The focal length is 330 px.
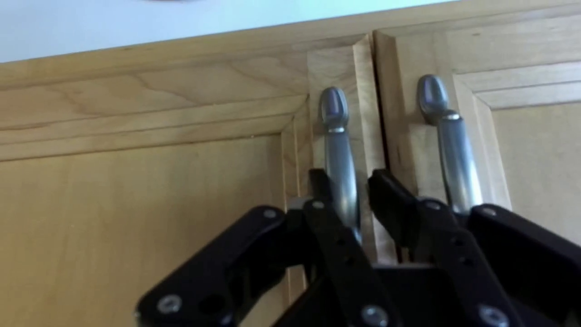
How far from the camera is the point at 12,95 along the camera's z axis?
0.782ft

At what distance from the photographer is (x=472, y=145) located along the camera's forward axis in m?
0.177

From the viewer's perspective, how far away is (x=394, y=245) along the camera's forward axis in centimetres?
16.3

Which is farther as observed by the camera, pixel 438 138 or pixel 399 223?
pixel 438 138

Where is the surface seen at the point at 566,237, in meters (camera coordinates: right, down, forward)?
(0.137, 0.037, 0.167)

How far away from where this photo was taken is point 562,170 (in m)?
0.177

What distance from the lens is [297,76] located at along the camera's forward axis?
20.9 centimetres

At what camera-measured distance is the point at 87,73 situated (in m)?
0.243

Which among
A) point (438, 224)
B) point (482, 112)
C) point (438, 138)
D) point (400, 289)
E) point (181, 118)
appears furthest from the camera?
point (181, 118)

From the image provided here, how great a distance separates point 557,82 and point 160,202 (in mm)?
238

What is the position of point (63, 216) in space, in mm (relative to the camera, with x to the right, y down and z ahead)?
(-148, 34, 216)

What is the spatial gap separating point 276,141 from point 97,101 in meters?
0.128

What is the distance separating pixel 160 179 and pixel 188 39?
0.107 meters

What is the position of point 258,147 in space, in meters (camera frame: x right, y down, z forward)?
(-0.021, -0.010, 0.206)

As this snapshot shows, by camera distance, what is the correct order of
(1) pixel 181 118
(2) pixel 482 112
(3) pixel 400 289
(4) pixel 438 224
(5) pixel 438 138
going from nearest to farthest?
(3) pixel 400 289, (4) pixel 438 224, (5) pixel 438 138, (2) pixel 482 112, (1) pixel 181 118

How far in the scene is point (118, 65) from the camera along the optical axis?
24.9 centimetres

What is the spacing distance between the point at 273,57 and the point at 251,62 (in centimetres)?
1.5

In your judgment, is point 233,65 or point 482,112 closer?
point 482,112

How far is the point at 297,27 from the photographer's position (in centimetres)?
23.3

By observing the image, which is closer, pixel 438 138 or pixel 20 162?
pixel 438 138

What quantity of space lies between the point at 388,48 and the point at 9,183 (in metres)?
0.265

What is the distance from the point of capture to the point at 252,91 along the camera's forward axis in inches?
8.33

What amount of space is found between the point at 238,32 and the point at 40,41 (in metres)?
0.668
